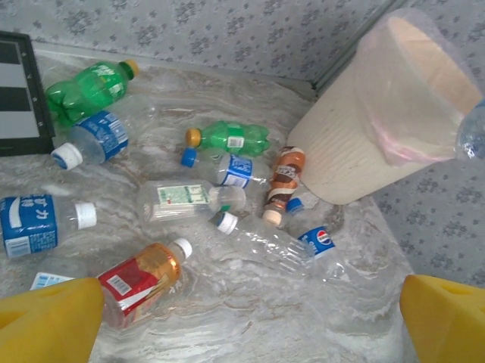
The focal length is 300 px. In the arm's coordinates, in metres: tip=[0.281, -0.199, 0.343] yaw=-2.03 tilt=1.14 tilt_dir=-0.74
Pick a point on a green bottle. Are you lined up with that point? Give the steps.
Green bottle: at (236, 138)
Spot straight below the gripper: (101, 362)
Error right in the picture ~ 0.124 m
Error up in the picture ~ 0.340 m
Picture right, in the arm's axes = (cos(yaw), sin(yaw)) = (cos(-2.03), sin(-2.03)) = (-0.443, -0.896)
Picture up, in the arm's axes = (-sin(yaw), cos(yaw)) = (0.896, -0.443)
Move = error right * picture right + error up * picture up = 0.124 * (-0.443, -0.896) + 0.340 * (0.896, -0.443) = (0.250, -0.262) m
Goal = tip + move = (0.281, -0.199) + (0.250, -0.262) = (0.531, -0.461) m
Distance to move = sqrt(0.250**2 + (-0.262)**2) = 0.362 m
Lined up (within 0.02 m)? 0.362 >= 0.02, so no
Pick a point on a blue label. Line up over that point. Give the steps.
Blue label: at (27, 217)
Spot straight below the gripper: (101, 362)
Error right in the picture ~ -0.112 m
Error up in the picture ~ 0.120 m
Picture right, in the arm's axes = (cos(yaw), sin(yaw)) = (cos(-2.03), sin(-2.03)) = (-0.443, -0.896)
Picture up, in the arm's axes = (-sin(yaw), cos(yaw)) = (0.896, -0.443)
Move = error right * picture right + error up * picture up = -0.112 * (-0.443, -0.896) + 0.120 * (0.896, -0.443) = (0.157, 0.047) m
Goal = tip + move = (0.281, -0.199) + (0.157, 0.047) = (0.438, -0.152) m
Distance to move = sqrt(0.157**2 + 0.047**2) = 0.164 m
Lined up before moving (within 0.02 m)? 0.164 >= 0.02, so no
